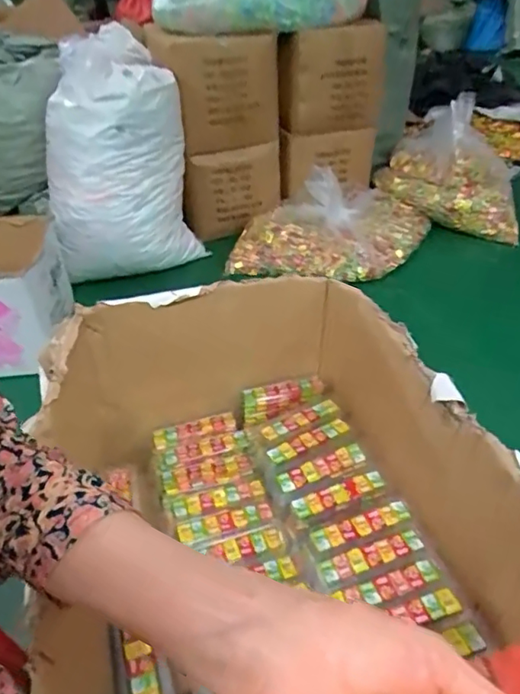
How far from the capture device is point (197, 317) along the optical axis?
889 mm

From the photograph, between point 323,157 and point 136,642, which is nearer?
point 136,642

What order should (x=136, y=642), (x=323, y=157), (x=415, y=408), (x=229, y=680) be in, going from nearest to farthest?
(x=229, y=680), (x=136, y=642), (x=415, y=408), (x=323, y=157)

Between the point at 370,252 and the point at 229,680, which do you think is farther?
the point at 370,252

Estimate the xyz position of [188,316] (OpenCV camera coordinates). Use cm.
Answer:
(-11.5, -5.0, 89.1)

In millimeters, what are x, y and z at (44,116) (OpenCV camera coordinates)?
(-644, -689, 1656)

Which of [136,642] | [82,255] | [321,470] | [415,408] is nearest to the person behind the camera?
[136,642]

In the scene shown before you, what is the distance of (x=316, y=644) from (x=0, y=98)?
188.2 centimetres

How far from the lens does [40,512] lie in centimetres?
30.5

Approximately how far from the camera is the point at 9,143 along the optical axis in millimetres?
1657

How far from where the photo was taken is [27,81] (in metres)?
1.660

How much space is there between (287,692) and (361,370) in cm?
55.9

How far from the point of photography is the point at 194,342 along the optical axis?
913 millimetres

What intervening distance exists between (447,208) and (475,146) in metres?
0.427

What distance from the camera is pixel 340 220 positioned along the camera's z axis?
6.383 ft

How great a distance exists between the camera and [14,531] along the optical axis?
310 mm

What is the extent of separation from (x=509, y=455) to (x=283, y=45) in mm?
1549

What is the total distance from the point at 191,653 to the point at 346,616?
6.8 cm

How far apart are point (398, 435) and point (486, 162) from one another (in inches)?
81.04

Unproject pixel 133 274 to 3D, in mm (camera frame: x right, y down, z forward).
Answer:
(-418, -241, 1836)

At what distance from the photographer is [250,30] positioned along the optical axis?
1.566 metres

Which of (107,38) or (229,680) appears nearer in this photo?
(229,680)

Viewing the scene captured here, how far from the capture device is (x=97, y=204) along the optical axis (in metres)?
1.689
